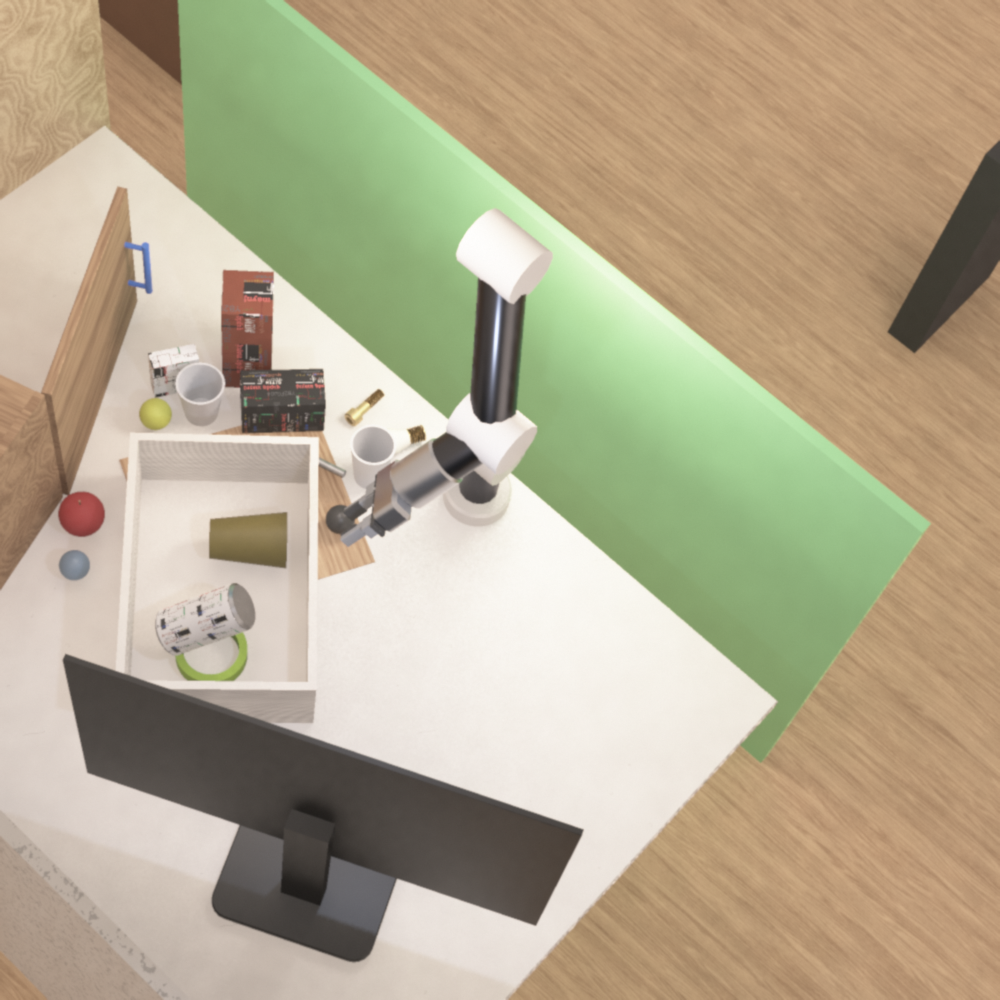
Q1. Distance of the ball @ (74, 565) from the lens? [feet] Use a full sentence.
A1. The estimated depth of the ball @ (74, 565) from the camera is 8.6 feet.

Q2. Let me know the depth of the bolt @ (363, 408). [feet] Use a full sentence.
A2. The distance from the camera to the bolt @ (363, 408) comes out to 9.2 feet.

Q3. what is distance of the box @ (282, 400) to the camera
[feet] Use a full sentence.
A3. The z-distance from the camera to the box @ (282, 400) is 9.0 feet.

